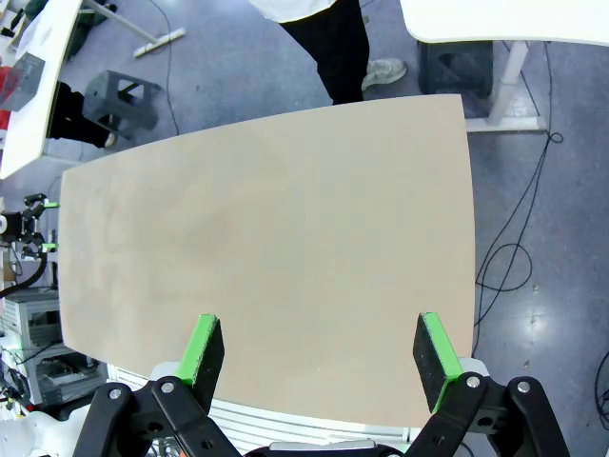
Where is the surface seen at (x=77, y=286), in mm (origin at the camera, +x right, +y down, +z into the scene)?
(-707, 155, 901)

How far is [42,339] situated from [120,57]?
2.16m

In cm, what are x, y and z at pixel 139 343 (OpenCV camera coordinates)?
(-42.7, 27.5, 78.9)

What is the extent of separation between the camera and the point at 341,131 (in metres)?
0.62

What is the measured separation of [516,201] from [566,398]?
930mm

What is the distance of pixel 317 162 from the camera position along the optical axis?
63.4 centimetres

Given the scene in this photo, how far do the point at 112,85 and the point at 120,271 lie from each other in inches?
57.12

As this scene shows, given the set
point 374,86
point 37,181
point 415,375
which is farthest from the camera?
point 37,181

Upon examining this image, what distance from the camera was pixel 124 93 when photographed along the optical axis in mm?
1928

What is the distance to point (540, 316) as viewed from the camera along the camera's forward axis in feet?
3.92

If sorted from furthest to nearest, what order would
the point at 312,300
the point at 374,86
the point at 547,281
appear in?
the point at 374,86
the point at 547,281
the point at 312,300

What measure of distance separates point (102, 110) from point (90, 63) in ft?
4.17

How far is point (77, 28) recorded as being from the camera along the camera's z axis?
2331 mm

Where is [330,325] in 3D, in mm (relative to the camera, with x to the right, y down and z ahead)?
(45, 161, 610)

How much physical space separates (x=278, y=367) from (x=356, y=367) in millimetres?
157

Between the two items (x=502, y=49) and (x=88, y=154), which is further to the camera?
(x=88, y=154)

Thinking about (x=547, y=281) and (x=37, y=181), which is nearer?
(x=547, y=281)

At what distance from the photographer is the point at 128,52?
2183 millimetres

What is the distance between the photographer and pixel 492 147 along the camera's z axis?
1.30 m

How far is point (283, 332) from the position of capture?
0.64m

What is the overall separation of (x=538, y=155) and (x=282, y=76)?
1.30 metres

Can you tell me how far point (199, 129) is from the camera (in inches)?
72.87
